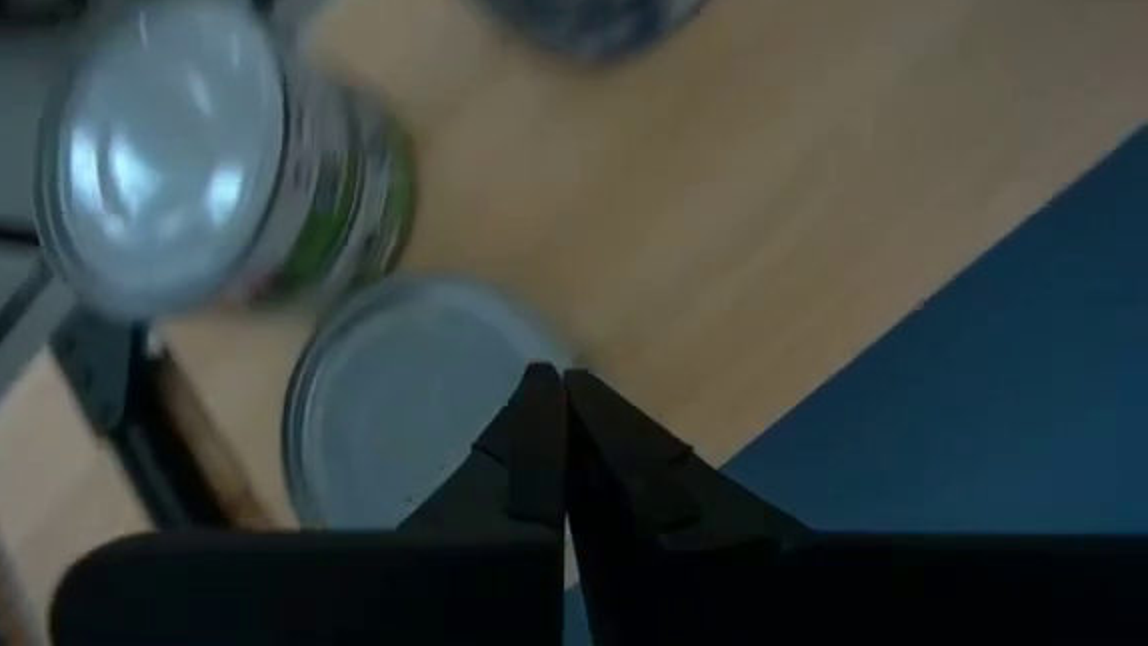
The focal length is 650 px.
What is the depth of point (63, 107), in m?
0.176
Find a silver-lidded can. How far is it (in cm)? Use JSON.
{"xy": [221, 159], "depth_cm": 15.4}
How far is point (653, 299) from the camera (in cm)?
17.7
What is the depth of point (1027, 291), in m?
0.182
